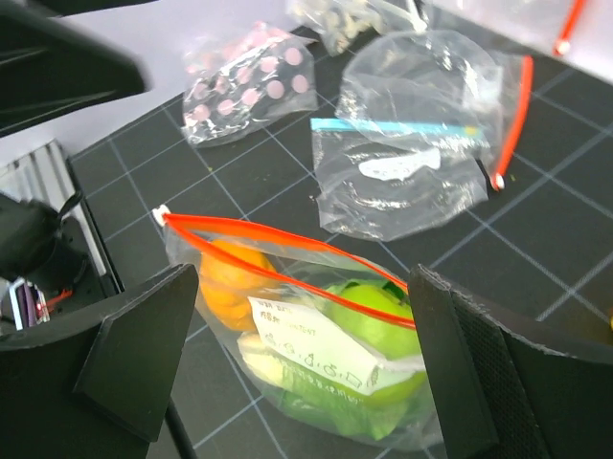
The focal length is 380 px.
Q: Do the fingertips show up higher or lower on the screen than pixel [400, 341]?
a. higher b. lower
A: a. higher
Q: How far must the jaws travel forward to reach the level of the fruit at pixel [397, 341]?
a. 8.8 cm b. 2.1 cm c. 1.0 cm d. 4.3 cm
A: c. 1.0 cm
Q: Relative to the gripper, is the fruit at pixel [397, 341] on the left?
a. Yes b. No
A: b. No
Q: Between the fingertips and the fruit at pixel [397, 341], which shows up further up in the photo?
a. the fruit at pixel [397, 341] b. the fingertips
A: b. the fingertips
